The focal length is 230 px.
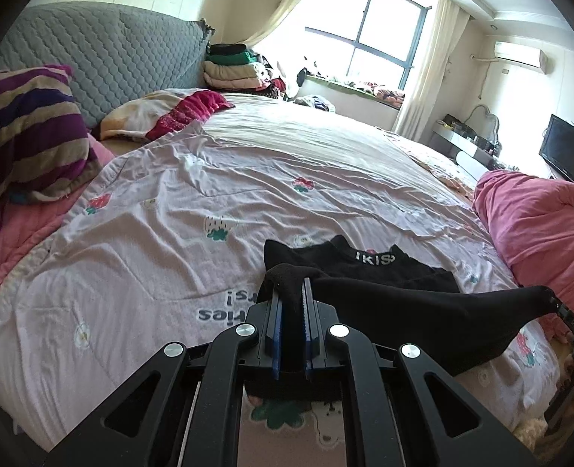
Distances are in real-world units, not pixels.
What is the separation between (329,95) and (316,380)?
9.680 feet

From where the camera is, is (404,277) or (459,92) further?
(459,92)

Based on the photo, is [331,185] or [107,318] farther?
[331,185]

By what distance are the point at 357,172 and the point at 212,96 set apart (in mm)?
753

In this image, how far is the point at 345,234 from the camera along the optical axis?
1.489ft

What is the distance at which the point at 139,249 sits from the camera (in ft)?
0.995

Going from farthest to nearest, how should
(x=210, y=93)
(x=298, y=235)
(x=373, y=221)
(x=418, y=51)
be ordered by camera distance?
(x=418, y=51), (x=210, y=93), (x=373, y=221), (x=298, y=235)

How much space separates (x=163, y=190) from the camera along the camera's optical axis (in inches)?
16.10

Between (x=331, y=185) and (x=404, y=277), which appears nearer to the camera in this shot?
(x=404, y=277)

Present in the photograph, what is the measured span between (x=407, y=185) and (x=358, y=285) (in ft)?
2.373

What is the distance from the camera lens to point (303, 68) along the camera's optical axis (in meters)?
2.219

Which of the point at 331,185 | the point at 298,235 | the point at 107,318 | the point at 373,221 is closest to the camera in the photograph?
the point at 107,318

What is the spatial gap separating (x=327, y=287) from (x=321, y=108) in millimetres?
2431

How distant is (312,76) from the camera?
2280 mm

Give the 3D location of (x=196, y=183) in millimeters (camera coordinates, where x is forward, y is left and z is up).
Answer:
(467, 198, 109)

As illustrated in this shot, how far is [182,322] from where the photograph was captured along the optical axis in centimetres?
24.4

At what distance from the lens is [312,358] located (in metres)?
0.066

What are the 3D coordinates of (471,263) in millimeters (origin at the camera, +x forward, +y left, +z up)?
(466, -491, -81)

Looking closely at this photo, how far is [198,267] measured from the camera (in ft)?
1.049

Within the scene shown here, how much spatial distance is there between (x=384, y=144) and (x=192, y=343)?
130.7 cm

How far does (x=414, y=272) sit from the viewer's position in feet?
1.301

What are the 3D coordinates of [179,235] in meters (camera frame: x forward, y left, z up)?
(0.355, 0.178, -0.003)

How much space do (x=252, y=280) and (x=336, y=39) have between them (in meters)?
3.555
